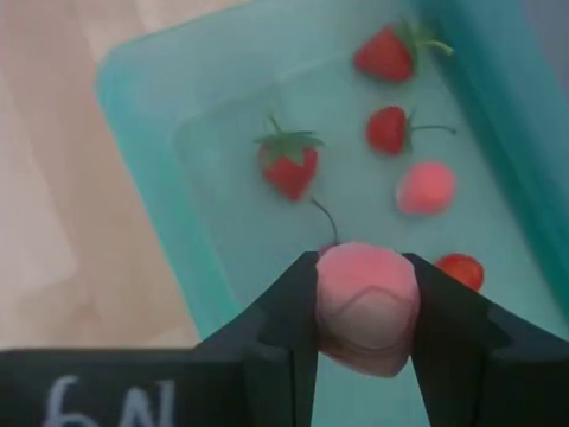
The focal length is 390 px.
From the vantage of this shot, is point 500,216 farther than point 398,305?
Yes

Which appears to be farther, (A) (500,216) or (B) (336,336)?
(A) (500,216)

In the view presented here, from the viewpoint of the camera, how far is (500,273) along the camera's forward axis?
0.216 m

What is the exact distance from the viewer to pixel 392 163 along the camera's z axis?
225 millimetres

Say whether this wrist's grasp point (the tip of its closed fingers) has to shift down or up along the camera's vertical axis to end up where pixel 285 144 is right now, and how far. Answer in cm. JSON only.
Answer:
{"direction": "up", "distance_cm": 5.6}

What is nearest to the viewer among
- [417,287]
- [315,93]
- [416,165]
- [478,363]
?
[478,363]

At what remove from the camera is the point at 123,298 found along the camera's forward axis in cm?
21.3

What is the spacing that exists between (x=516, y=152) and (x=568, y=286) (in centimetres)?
8.1

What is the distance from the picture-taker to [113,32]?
23.4 centimetres

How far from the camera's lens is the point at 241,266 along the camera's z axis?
0.217 metres

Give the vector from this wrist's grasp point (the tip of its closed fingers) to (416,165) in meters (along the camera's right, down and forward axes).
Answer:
(0.053, -0.044, 0.098)

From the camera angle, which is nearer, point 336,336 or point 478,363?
point 478,363

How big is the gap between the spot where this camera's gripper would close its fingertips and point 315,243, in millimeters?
110

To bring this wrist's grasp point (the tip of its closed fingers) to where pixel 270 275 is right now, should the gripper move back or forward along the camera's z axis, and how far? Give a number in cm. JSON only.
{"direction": "forward", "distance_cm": 10.8}

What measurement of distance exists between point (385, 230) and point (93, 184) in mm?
166

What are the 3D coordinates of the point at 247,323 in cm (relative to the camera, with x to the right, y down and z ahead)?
(-0.6, 1.8, 6.6)

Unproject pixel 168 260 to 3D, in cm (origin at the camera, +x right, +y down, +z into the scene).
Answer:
(-6.2, 2.6, 21.6)

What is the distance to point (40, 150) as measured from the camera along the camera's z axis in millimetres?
223

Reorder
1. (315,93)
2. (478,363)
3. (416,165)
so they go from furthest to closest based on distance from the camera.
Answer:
1. (315,93)
2. (416,165)
3. (478,363)

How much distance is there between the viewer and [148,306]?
213mm

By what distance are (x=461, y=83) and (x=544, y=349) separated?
0.662 ft

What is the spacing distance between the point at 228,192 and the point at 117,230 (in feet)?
0.207

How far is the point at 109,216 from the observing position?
0.719 feet

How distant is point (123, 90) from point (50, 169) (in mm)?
77

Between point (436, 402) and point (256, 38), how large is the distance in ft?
0.726

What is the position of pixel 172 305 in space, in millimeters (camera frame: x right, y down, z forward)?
(-60, 50, 213)

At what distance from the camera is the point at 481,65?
7.83 inches
